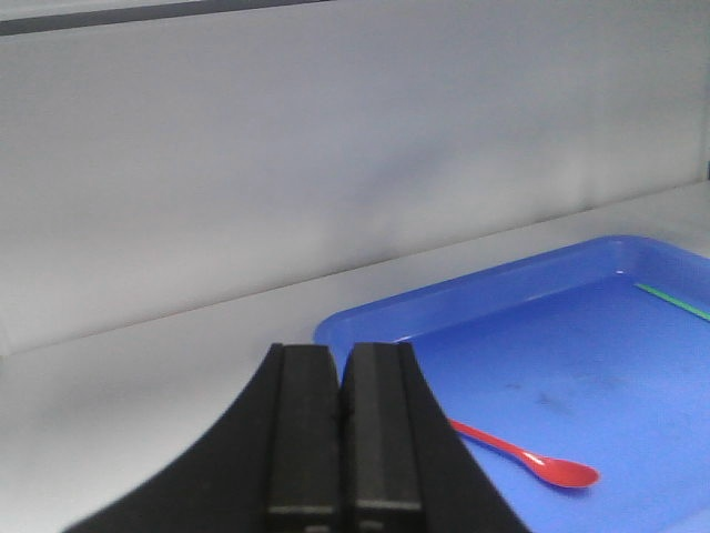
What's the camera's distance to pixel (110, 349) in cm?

49.9 cm

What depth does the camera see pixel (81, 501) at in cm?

33.0 cm

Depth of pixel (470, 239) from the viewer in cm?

63.6 cm

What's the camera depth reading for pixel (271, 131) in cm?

52.1 cm

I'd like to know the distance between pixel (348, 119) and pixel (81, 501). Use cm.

38.6 cm

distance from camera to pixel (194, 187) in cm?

51.1 cm

